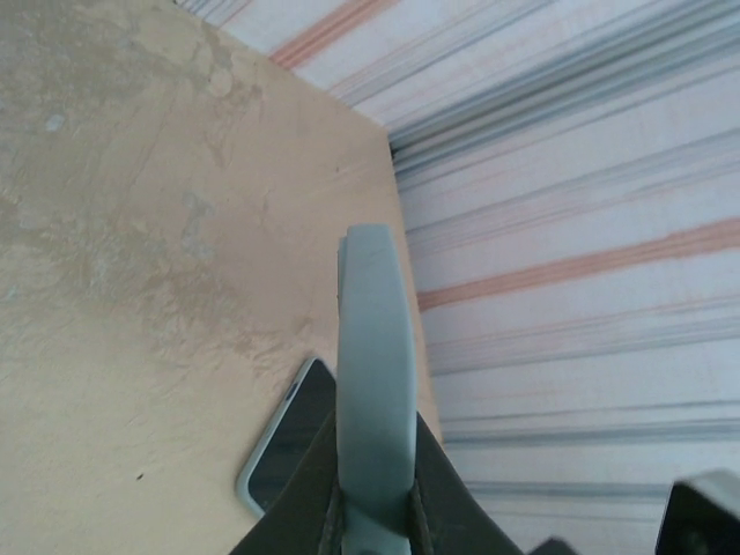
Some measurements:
Find the depth of point (563, 413). Measure in cm. Answer in JSON. -> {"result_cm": 62.2}
Which of point (26, 51) or point (687, 259) is the shorter distance from the camera? Answer in JSON. -> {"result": "point (26, 51)"}
From where this photo was taken, how far away is point (378, 31) (cm)? Answer in JSON. -> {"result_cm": 49.3}
What depth does the camera see point (177, 526) at (cm)? Answer in JSON. -> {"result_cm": 30.1}
Tell me how far into the scene point (402, 407) sits, measured from the camera. Measure in cm. Answer in JSON. -> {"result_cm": 6.9}
What distance separates point (320, 405) from point (378, 31) (cm)? Answer in JSON. -> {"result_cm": 40.1}
